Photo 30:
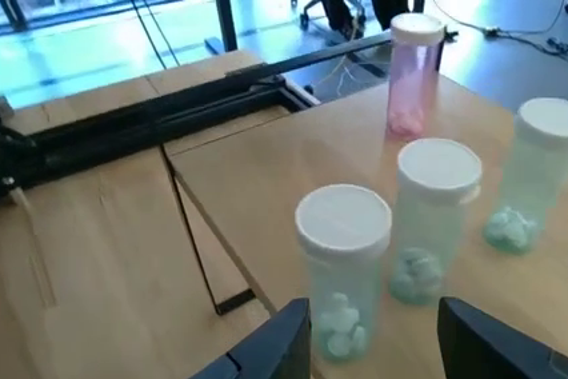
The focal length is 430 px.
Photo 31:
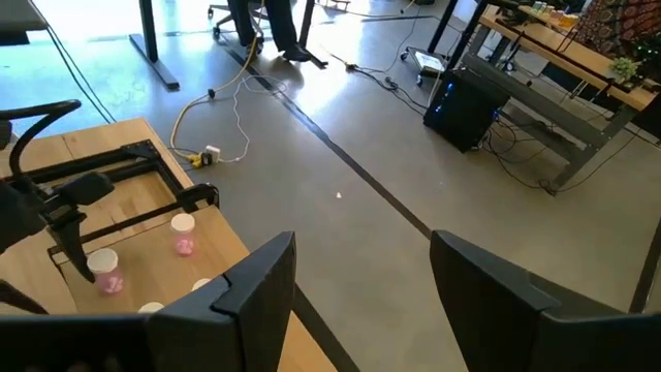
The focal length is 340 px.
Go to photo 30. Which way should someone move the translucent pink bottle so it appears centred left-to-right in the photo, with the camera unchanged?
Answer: left
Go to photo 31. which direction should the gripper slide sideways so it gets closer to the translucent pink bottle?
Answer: left
